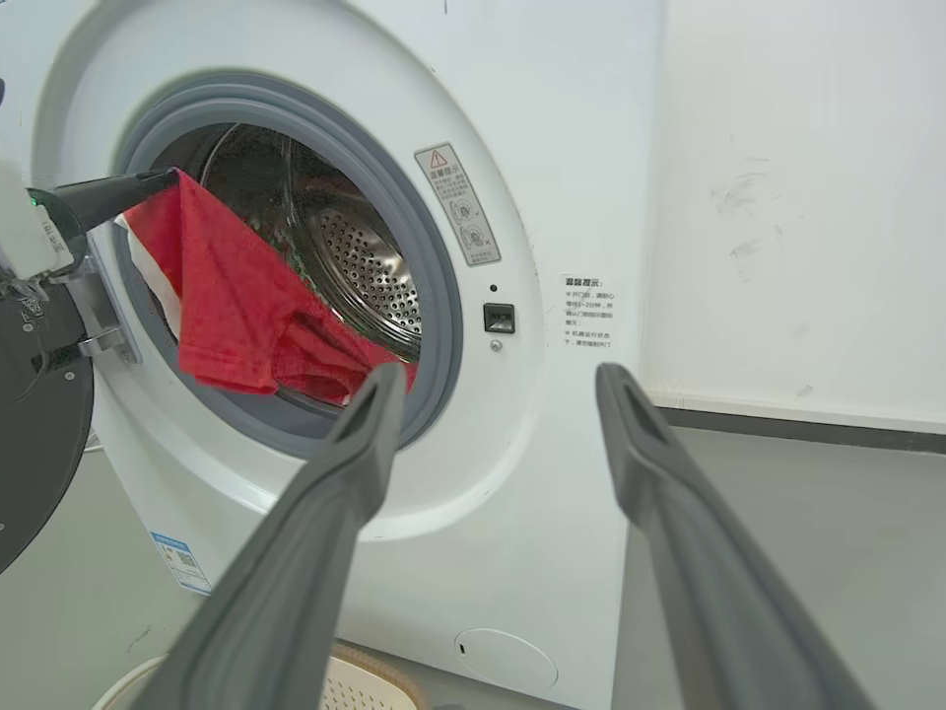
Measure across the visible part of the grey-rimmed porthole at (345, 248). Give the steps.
Physical size ≈ 28.8 cm
Opposite edges: (176, 87), (459, 358)
Size in the image = √((459 - 176)² + (358 - 87)²) = 392 px
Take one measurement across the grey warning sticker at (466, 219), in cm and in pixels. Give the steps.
Physical size ≈ 8.2 cm
Opposite edges: (431, 147), (488, 262)
Size in the image = √((488 - 431)² + (262 - 147)²) = 128 px
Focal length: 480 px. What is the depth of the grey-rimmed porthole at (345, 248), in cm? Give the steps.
Distance = focal length × physical size / size in the image = 480 × 28.8 / 392 = 35.3 cm
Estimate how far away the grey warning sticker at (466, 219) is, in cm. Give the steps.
Distance = focal length × physical size / size in the image = 480 × 8.2 / 128 = 30.7 cm
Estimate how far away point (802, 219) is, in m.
0.774
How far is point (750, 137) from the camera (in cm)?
74.9
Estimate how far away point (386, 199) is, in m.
0.334
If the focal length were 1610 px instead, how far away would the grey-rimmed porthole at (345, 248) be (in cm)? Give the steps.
Distance = focal length × physical size / size in the image = 1610 × 28.8 / 392 = 118.3 cm
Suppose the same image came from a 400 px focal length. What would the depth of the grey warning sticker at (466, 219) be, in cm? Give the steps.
Distance = focal length × physical size / size in the image = 400 × 8.2 / 128 = 25.6 cm
